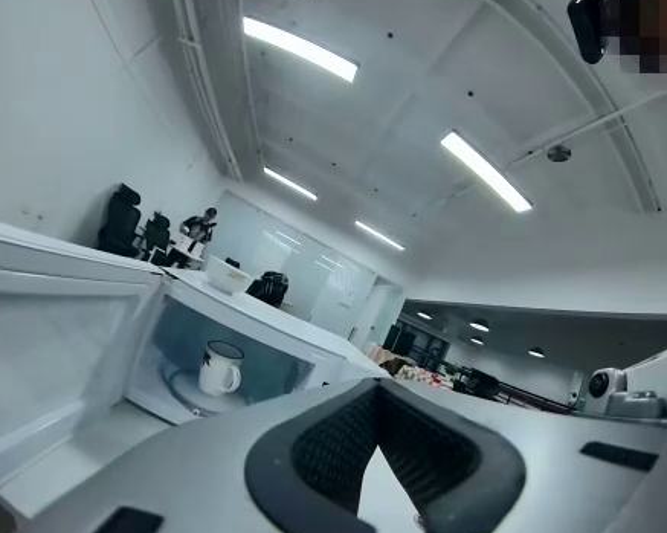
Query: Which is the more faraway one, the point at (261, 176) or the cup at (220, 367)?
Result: point at (261, 176)
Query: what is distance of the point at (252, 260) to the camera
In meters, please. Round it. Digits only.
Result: 5.34
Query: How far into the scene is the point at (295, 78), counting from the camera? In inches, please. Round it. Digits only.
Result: 119
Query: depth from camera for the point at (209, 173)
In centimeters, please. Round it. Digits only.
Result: 486
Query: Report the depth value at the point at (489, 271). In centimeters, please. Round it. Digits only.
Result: 352
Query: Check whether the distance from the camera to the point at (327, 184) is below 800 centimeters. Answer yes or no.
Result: yes
